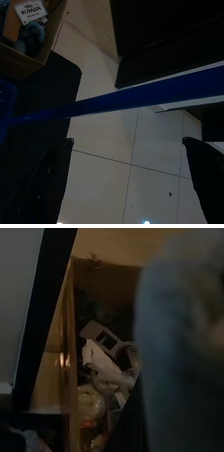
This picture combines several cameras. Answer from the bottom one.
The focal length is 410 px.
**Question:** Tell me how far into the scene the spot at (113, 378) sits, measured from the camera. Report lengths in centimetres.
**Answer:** 77.3 cm

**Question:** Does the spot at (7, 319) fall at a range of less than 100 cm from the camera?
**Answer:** yep

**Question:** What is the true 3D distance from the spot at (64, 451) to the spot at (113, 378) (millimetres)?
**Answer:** 153 mm

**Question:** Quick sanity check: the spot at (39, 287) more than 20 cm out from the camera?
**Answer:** yep

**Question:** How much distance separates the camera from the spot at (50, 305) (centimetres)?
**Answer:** 50.8 cm

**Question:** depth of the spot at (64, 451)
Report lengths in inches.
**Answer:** 28.5 in

